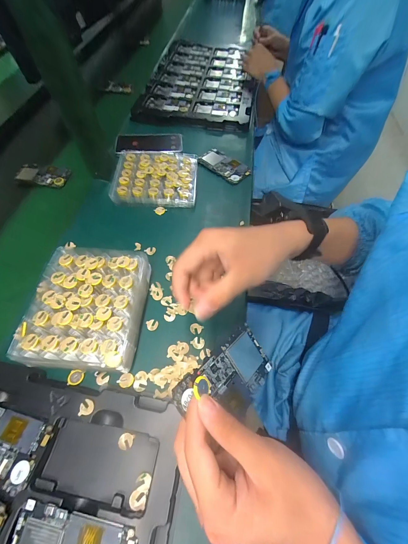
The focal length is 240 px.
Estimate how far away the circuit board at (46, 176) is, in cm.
57.0
